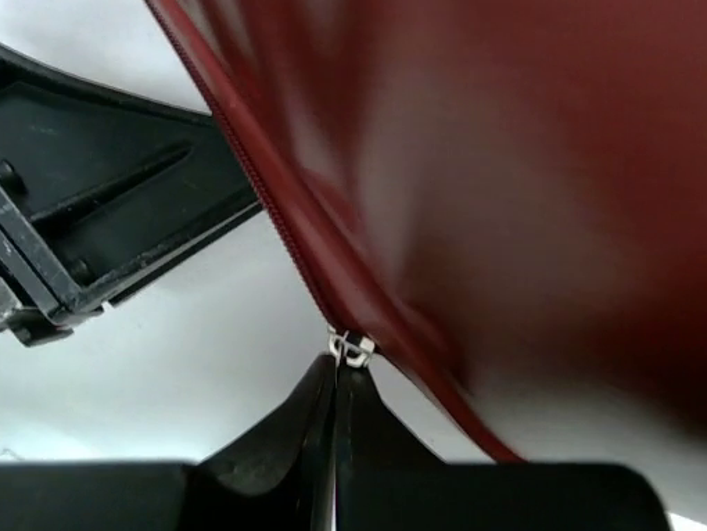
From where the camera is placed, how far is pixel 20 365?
0.265 m

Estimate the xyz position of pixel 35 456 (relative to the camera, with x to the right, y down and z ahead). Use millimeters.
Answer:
(-149, 89, 251)

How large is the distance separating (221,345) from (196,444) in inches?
1.79

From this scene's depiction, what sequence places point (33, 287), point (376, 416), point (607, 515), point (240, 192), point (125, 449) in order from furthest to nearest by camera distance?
point (125, 449) > point (240, 192) > point (33, 287) > point (376, 416) > point (607, 515)

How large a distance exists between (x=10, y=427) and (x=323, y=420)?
0.231 metres

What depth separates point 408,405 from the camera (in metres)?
0.233

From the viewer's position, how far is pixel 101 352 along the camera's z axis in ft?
0.858

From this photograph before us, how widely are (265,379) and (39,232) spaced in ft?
0.452

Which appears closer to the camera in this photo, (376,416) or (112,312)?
(376,416)

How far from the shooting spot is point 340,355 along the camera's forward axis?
0.137 metres

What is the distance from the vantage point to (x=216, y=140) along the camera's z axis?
164 mm

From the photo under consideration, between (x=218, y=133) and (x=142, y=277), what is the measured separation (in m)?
0.048

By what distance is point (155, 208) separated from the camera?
148mm

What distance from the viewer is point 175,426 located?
0.247 m

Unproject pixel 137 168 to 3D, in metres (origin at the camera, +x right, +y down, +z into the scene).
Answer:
(-0.058, -0.026, 0.148)

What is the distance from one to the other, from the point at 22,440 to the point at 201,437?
0.088 metres

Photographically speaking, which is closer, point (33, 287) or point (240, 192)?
point (33, 287)

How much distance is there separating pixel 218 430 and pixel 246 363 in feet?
0.105

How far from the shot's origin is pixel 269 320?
25.6cm

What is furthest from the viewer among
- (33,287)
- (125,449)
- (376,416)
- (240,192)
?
(125,449)

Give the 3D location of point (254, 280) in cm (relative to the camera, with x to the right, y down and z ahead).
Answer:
(-4.7, 0.7, 26.2)

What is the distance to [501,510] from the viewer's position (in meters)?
0.031

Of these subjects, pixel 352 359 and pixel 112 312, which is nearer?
pixel 352 359
